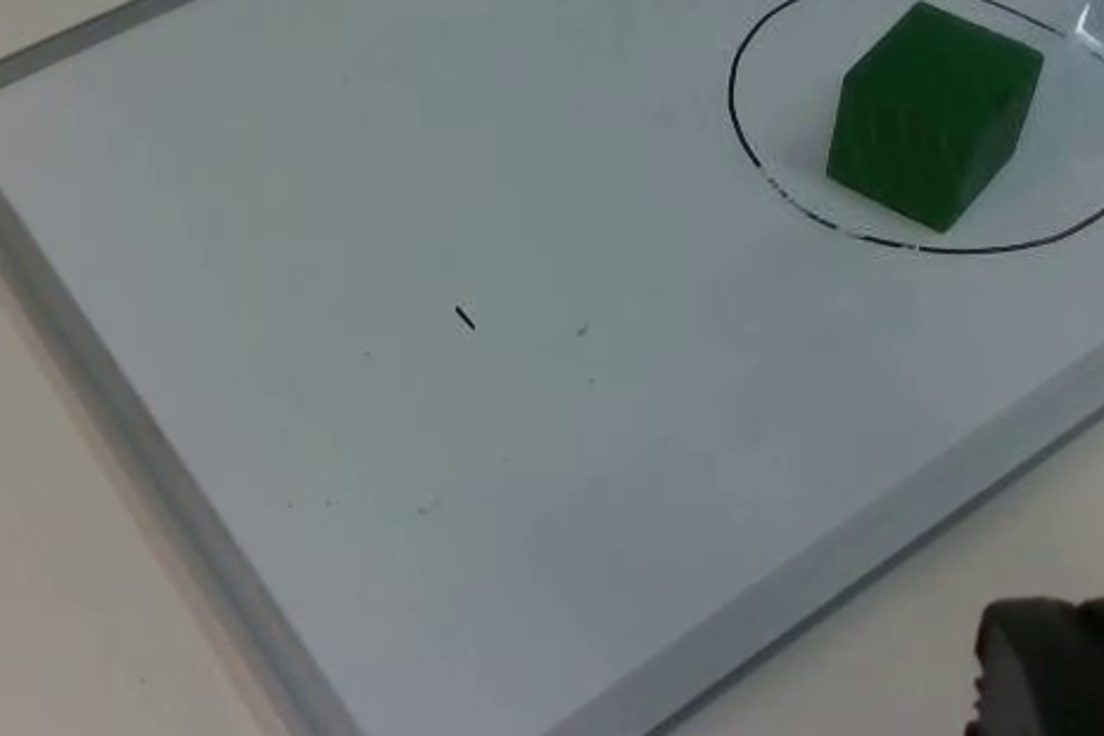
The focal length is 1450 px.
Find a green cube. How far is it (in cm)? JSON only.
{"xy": [934, 108], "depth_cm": 48.2}
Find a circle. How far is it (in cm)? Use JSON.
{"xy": [1088, 150], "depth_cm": 53.5}
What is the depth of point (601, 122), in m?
0.56
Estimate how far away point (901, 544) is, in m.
0.43
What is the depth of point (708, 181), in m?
0.54
